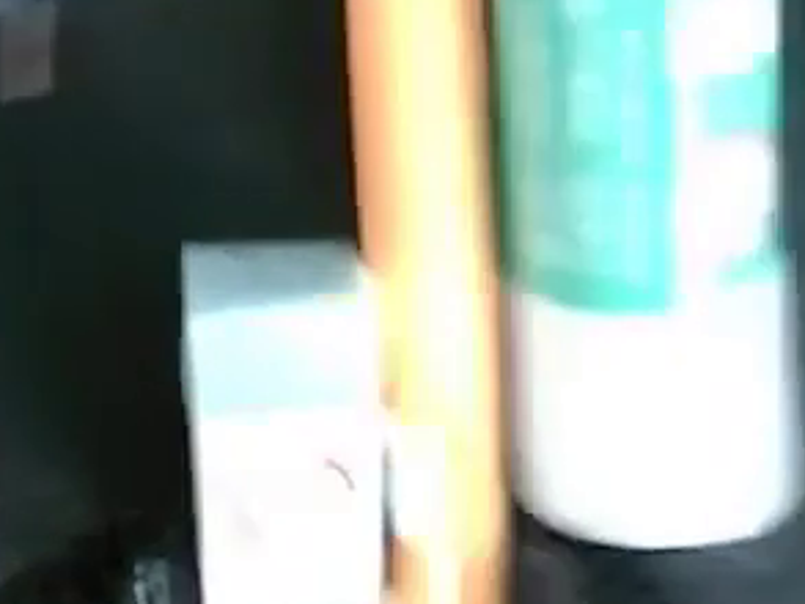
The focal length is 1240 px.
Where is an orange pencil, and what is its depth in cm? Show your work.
Position in the image: (421, 229)
Opposite edges: (374, 339), (500, 333)
Apparent span = √((500 − 374)² + (339 − 333)²) = 126 px
True span ≈ 1.2 cm
Depth = focal length × true span / apparent span = 1240 × 1.2 / 126 = 11.8 cm
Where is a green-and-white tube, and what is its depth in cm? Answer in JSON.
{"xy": [641, 91], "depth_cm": 10.3}
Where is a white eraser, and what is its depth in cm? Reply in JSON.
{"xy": [284, 558], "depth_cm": 12.0}
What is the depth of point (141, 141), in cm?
11.8
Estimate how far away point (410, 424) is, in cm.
12.1
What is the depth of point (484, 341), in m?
0.119
